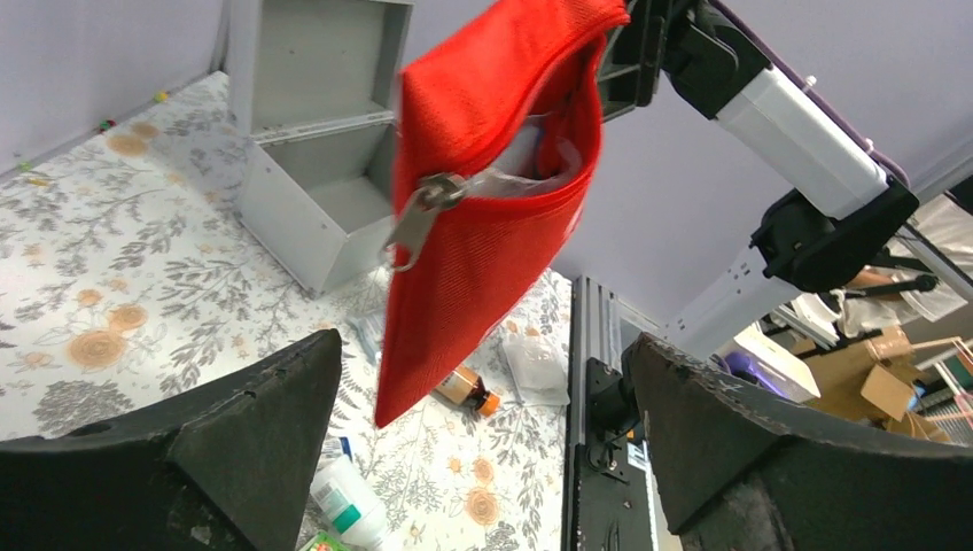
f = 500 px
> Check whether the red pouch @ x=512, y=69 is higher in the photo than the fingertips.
Yes.
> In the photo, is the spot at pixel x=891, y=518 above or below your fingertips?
The spot at pixel x=891, y=518 appears below the fingertips in the photo.
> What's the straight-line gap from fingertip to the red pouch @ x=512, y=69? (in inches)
Looks like 3.6 in.
